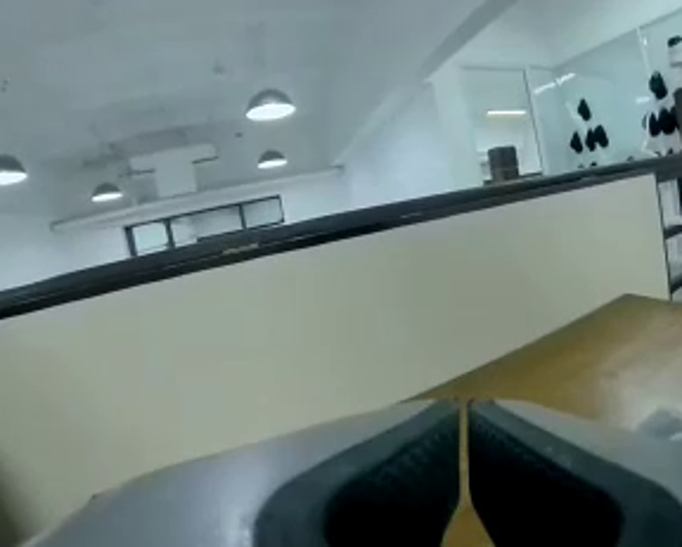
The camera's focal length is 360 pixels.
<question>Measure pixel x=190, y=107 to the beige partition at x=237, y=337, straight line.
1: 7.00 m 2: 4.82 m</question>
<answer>2: 4.82 m</answer>
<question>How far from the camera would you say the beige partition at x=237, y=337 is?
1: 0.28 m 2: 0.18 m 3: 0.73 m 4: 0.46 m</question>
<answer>4: 0.46 m</answer>
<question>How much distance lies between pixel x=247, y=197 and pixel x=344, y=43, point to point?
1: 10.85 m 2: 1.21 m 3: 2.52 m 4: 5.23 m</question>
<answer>3: 2.52 m</answer>
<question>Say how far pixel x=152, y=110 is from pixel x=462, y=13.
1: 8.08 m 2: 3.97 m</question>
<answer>2: 3.97 m</answer>
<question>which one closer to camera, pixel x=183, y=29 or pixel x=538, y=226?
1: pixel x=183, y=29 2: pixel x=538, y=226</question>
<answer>2: pixel x=538, y=226</answer>
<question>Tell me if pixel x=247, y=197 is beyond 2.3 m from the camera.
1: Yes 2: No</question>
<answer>1: Yes</answer>
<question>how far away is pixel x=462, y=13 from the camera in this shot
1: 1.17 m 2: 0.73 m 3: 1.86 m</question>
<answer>3: 1.86 m</answer>
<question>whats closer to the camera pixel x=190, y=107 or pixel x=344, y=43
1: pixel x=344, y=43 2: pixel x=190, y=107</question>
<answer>1: pixel x=344, y=43</answer>
